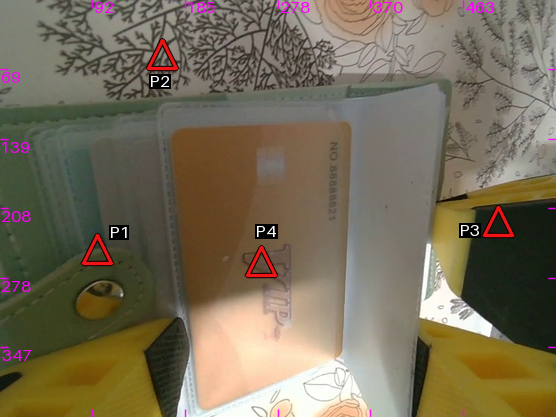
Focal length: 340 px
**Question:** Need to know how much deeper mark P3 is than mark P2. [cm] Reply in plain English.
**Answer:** Mark P3 sits 2.3 cm further back.

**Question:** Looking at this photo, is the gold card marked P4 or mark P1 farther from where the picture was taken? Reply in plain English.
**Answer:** The gold card marked P4 is the more distant one.

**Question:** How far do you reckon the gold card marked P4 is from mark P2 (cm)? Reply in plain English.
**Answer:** I'd say 6.3 cm.

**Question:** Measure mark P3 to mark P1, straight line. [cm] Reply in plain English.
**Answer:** Roughly 11.7 cm in a straight line.

